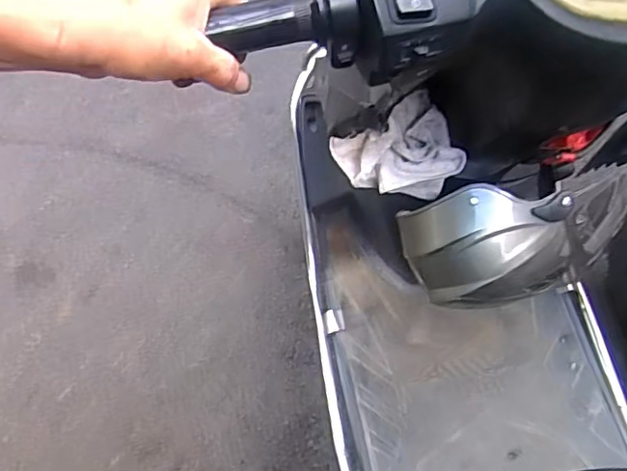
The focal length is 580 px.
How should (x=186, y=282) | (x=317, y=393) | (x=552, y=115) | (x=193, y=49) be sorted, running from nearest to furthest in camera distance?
(x=193, y=49), (x=552, y=115), (x=317, y=393), (x=186, y=282)

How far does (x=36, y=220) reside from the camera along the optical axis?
147.7 cm

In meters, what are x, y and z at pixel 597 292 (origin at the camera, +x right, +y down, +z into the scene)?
(0.685, 0.138, 1.394)

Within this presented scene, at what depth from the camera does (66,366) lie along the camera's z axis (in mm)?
1296

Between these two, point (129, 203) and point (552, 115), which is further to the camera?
point (129, 203)

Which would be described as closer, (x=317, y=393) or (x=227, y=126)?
(x=317, y=393)

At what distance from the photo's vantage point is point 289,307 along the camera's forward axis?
1.360 meters

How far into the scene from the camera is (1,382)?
4.161 feet

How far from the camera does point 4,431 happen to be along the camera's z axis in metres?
1.215

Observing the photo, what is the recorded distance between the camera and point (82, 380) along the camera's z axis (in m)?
1.281

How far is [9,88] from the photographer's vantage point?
1.653 metres

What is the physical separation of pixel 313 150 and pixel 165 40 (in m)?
0.596

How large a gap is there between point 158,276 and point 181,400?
1.016 ft

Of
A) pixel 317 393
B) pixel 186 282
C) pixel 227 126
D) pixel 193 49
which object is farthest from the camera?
pixel 227 126

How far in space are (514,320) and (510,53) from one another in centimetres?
63.2

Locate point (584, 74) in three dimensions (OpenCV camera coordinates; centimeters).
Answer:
(22.4, -13.3, 47.8)

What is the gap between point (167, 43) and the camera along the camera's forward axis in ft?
1.148

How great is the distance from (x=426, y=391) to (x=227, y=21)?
71.3 cm

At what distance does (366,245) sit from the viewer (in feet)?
3.429

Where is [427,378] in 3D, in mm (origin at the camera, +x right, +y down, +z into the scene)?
(186, 233, 941)

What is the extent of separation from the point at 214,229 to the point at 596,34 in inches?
46.15

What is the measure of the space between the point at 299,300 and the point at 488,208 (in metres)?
0.765

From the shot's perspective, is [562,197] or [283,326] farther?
[283,326]
